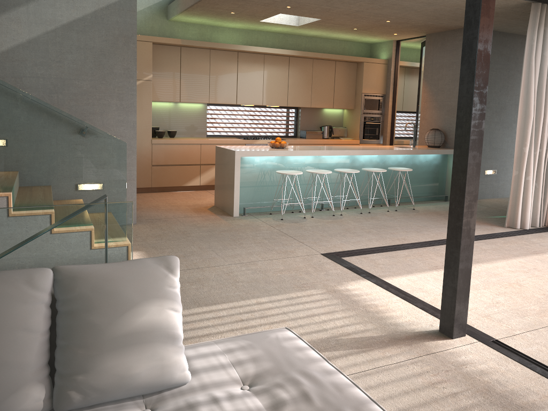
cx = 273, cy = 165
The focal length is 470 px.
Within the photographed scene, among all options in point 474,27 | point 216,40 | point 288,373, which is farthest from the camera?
point 216,40

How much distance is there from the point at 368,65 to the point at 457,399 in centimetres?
785

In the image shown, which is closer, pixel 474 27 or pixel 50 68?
pixel 474 27

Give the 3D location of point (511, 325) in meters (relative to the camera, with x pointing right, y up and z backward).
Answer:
(1.72, -1.15, -3.43)

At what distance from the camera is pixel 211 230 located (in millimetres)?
5675

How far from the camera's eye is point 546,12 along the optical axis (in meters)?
6.10

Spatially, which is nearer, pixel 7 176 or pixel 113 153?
pixel 7 176

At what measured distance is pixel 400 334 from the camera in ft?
10.4

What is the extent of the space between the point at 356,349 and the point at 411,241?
110 inches

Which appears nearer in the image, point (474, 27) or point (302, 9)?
point (474, 27)

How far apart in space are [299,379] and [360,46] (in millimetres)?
9102

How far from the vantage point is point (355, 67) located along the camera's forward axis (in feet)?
31.8

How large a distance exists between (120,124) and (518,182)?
5153 millimetres

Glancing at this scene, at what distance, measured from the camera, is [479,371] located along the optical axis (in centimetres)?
275

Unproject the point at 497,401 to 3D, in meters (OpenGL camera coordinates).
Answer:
(1.16, -1.23, -2.46)

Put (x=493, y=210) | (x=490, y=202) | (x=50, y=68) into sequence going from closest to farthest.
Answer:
(x=50, y=68), (x=493, y=210), (x=490, y=202)

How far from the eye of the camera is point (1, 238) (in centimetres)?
216

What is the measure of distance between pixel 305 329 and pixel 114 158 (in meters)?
2.37

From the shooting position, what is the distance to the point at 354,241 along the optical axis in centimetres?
541

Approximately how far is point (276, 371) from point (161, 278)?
623 millimetres

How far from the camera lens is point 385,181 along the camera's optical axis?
7.71 m

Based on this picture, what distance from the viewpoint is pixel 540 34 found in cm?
607

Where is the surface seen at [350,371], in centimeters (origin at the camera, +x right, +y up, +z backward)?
(44, -117, -270)
